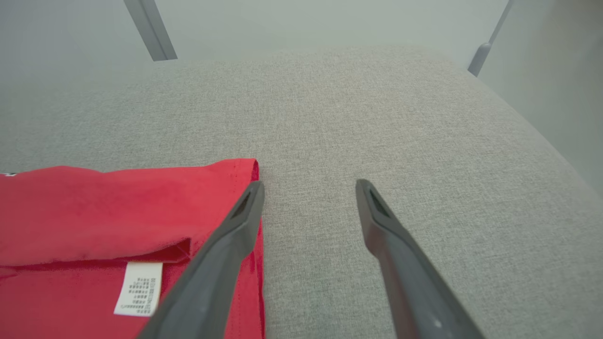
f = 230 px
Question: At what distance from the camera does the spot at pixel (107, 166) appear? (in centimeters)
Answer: 21.6 cm

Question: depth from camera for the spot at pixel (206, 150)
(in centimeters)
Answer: 22.8 cm

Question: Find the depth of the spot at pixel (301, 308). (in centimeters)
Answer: 15.0 cm

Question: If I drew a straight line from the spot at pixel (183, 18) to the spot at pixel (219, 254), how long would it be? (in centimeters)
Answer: 72.2 cm

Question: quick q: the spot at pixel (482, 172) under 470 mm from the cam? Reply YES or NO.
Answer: YES

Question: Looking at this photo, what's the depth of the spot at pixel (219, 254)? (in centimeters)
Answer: 6.8 cm

